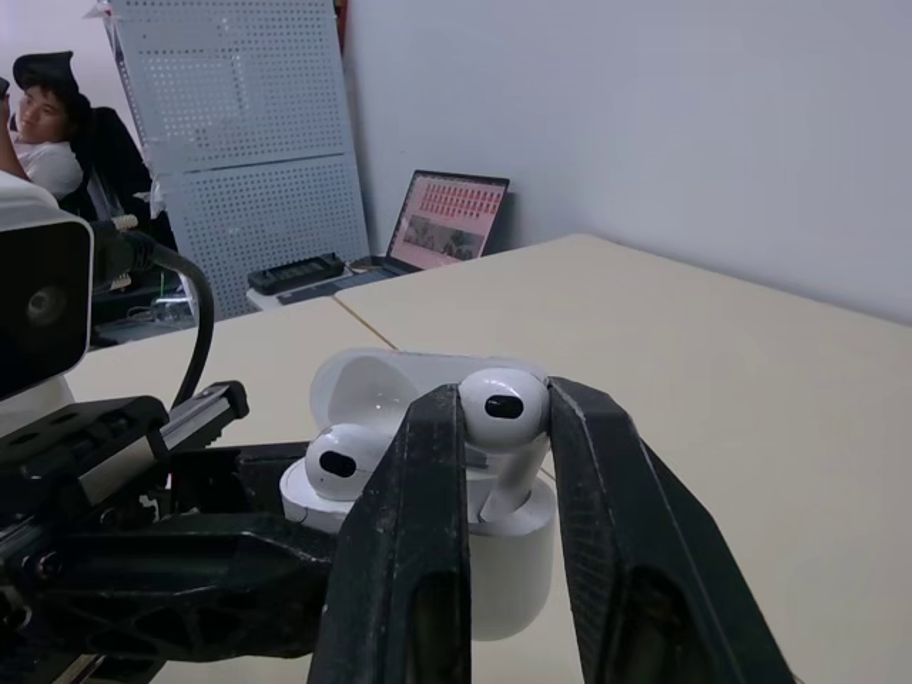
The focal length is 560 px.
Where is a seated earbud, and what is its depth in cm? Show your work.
Position in the image: (344, 456)
Endpoints: (319, 495), (360, 427)
Size in the image = sqrt((360 - 319)^2 + (495 - 427)^2) = 79 px
Actual size: about 1.5 cm
Distance = focal length * actual size / size in the image = 560 * 1.5 / 79 = 10.6 cm
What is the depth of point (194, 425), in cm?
15.9
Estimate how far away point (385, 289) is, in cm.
70.2
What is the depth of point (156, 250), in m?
0.162
